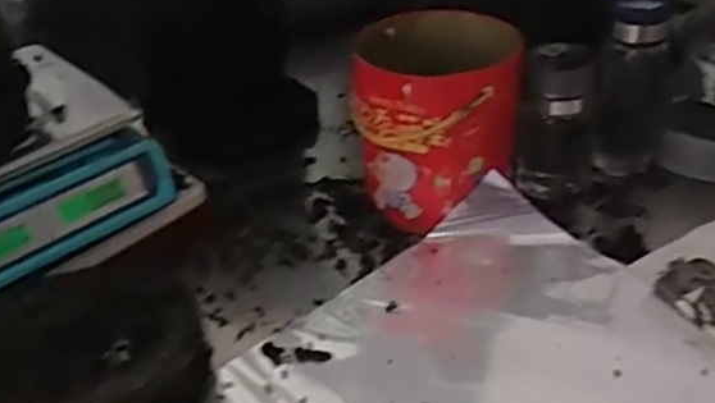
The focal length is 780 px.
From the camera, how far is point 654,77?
969 millimetres

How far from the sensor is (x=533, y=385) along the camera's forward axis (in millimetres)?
661

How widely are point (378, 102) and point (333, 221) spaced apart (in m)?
0.17

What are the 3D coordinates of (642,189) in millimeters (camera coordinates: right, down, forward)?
(346, -14, 932)

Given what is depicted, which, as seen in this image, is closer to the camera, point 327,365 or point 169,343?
point 169,343

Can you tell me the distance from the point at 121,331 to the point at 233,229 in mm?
301

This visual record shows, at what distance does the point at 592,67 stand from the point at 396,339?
427 mm

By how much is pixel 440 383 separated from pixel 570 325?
154 mm

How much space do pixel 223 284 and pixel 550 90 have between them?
1.358ft

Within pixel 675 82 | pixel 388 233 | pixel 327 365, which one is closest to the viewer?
pixel 327 365

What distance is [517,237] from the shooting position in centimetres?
80.3

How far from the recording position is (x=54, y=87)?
0.82 metres

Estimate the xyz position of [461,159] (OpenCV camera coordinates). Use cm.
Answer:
(11.1, -4.5, 81.9)

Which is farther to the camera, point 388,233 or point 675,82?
point 675,82

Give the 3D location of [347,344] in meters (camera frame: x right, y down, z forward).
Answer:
(-0.009, 0.129, 0.699)

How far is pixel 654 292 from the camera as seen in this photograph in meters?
0.73

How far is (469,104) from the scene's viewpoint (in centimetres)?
77.8

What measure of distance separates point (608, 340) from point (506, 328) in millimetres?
91

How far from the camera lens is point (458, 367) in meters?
0.68

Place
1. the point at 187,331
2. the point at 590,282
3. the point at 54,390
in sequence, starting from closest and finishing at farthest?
the point at 54,390
the point at 187,331
the point at 590,282

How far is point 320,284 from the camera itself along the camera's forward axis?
801 millimetres

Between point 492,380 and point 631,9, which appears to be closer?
point 492,380

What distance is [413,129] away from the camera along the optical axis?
0.79 meters
